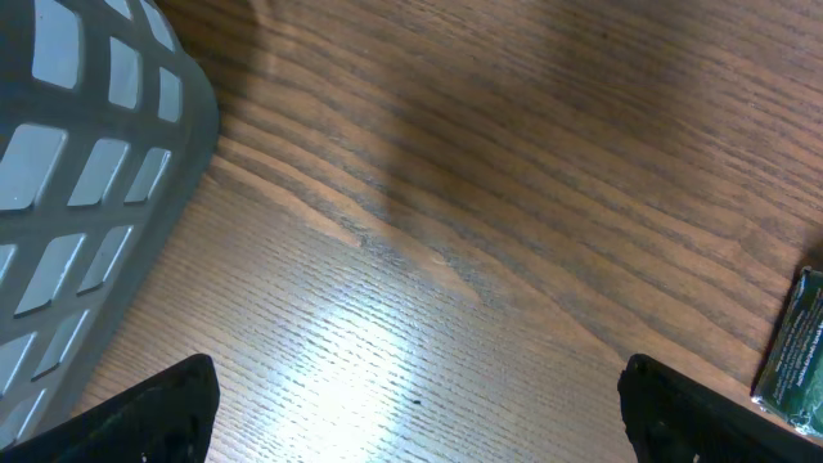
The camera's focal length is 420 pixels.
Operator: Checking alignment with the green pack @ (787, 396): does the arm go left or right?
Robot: right
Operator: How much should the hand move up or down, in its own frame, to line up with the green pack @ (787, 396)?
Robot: 6.4 centimeters down
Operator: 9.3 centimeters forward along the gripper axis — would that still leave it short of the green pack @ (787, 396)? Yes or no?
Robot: no
